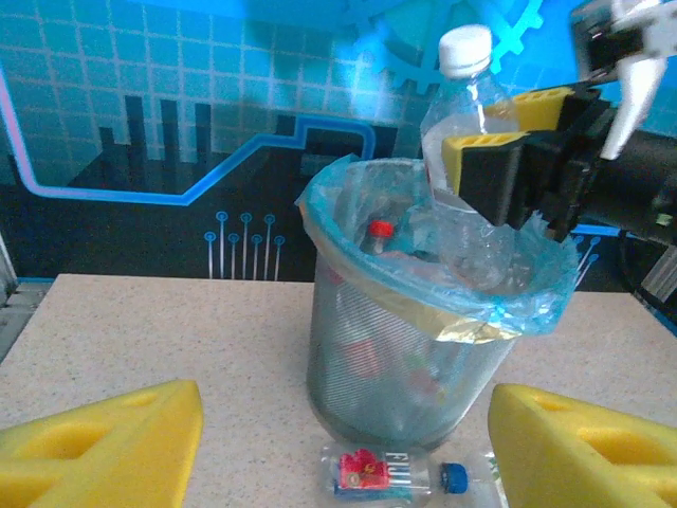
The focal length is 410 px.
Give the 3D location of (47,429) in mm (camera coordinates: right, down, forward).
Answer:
(-49, 29, 68)

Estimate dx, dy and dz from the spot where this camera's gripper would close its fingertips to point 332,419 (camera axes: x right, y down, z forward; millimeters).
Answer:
(-8, 165, 399)

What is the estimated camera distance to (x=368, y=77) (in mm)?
551

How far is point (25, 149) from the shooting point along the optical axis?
0.54 metres

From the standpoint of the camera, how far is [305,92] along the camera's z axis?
55.2 centimetres

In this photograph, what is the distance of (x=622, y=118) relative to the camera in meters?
0.21

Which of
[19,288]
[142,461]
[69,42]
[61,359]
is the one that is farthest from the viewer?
[19,288]

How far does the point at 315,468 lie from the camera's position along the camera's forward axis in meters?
0.47

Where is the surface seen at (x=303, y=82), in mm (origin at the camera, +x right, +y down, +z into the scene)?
(-47, -227, 543)

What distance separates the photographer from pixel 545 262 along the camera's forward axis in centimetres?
40.9

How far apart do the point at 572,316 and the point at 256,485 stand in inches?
25.36

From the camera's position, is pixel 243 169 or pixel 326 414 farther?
pixel 243 169

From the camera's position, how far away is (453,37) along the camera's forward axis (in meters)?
0.25

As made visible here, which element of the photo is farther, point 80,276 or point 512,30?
point 80,276

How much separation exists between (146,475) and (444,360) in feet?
1.13

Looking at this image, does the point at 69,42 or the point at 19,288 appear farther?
the point at 19,288

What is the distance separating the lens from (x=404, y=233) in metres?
0.52

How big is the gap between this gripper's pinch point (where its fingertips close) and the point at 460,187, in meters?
0.21

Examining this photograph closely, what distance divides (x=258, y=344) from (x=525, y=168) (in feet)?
1.53

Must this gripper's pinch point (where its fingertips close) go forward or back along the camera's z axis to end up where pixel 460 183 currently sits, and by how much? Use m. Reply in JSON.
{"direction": "forward", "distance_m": 0.177}

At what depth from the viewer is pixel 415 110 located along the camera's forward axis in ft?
1.92

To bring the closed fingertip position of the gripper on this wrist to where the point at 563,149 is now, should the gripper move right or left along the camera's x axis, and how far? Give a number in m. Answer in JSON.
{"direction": "right", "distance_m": 0.122}

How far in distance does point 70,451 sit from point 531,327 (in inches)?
12.74

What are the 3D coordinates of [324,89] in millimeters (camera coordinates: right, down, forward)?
(-19, -220, 552)

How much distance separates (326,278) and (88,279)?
1.511ft

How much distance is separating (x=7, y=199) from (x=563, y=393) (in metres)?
0.86

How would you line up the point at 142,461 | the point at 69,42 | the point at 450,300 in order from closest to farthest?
the point at 142,461, the point at 450,300, the point at 69,42
